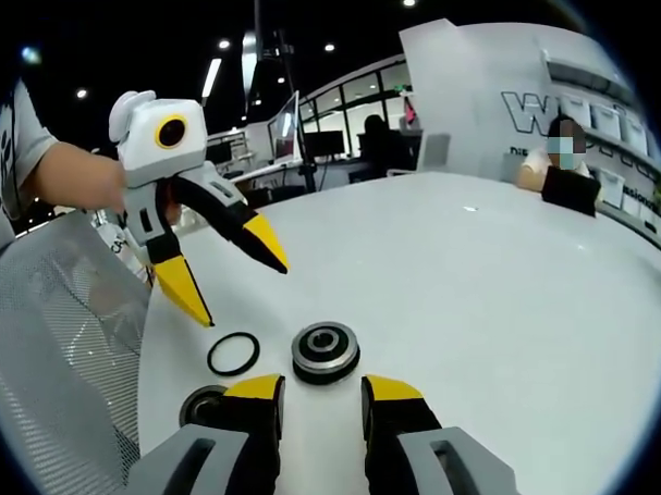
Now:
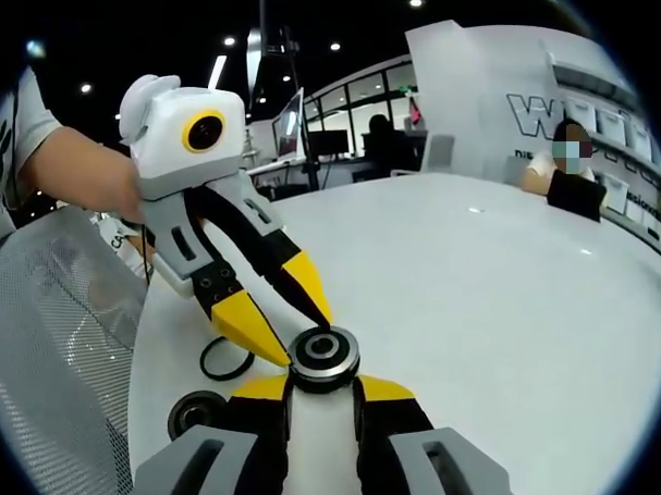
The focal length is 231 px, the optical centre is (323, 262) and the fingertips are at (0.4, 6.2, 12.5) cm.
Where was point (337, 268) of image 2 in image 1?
[334, 267]
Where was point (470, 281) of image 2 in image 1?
[465, 277]
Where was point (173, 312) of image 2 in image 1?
[179, 315]
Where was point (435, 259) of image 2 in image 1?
[430, 257]
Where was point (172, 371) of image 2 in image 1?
[179, 370]
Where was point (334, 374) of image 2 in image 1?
[335, 365]
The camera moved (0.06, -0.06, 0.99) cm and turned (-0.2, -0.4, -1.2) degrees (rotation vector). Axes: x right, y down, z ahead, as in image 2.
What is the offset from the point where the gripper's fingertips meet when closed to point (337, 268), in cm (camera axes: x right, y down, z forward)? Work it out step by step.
Match in image 1: (334, 267)
Lens distortion: small
Without the rotation = (334, 267) rotated by (0.2, 0.4, 1.2) degrees = (336, 266)
Parallax in y = 266 - 268 = -2 px, too small to triangulate
Depth by eye ~ 25.3 cm
Right of the camera = (x - centre x) * depth / focal length = (337 - 323) * 25.3 / 231 = 1.5 cm
Down from the camera = (y - centre y) * depth / focal length = (268 - 262) * 25.3 / 231 = 0.7 cm
Offset = (right, down, depth) - fingertips = (1.5, 0.7, 25.3) - (0.4, 6.2, 12.5) = (1.1, -5.5, 12.8) cm
Would closing now pinch that exact spot? no
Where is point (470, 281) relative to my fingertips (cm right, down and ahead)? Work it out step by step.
Match in image 1: (465, 277)
Lens distortion: too large to triangulate
Depth by eye ~ 19.4 cm
Right of the camera ~ 14.5 cm
Down from the camera ~ 1.8 cm
Offset = (right, down, depth) - fingertips = (14.5, 1.8, 19.4) - (0.4, 6.2, 12.5) = (14.1, -4.4, 6.9) cm
Would closing now pinch that exact spot? no
